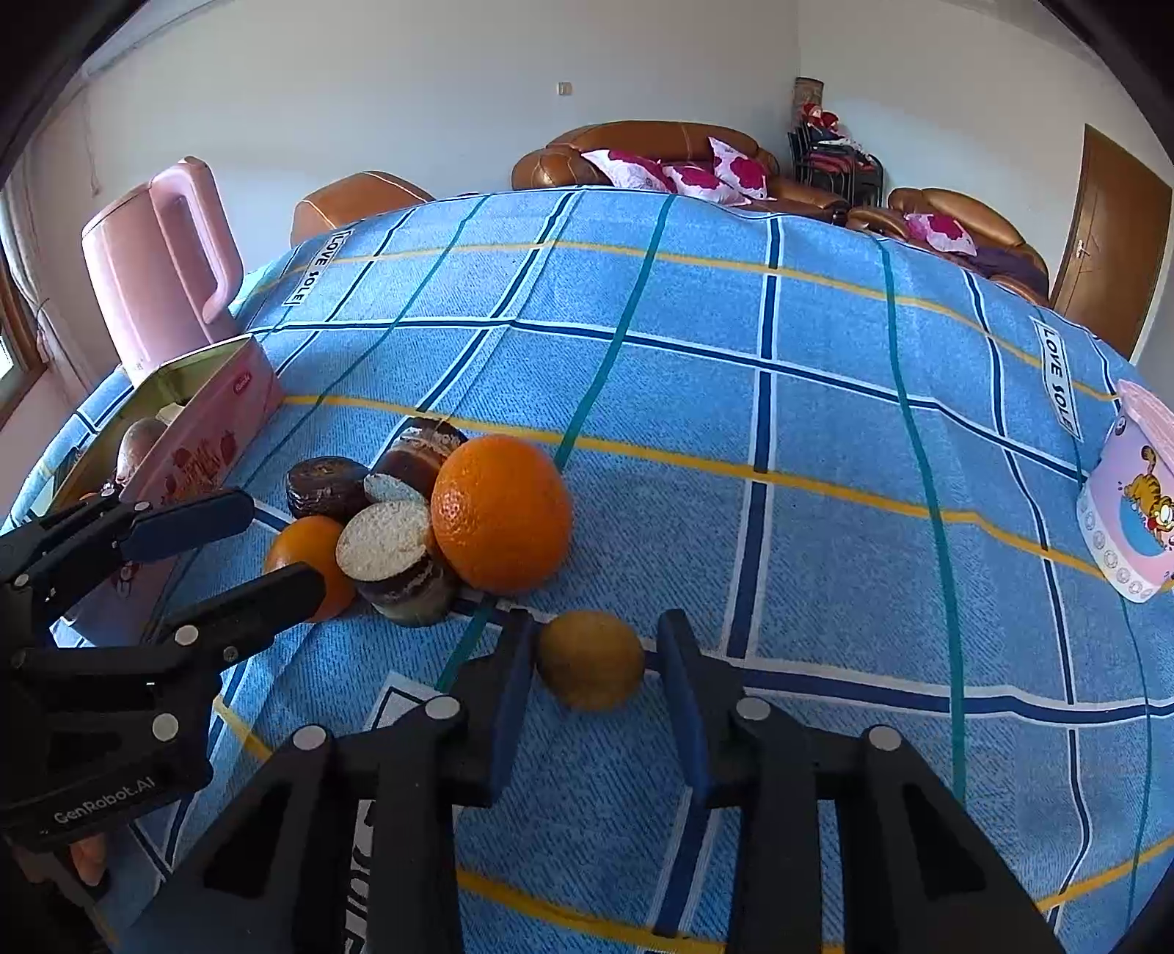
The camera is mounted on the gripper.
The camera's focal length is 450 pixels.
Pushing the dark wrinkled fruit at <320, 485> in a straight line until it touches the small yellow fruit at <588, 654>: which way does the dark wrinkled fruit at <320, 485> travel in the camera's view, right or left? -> Right
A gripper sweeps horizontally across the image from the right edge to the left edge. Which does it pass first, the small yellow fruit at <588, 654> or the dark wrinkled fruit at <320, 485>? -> The small yellow fruit
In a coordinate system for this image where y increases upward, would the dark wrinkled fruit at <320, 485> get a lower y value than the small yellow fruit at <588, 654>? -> No
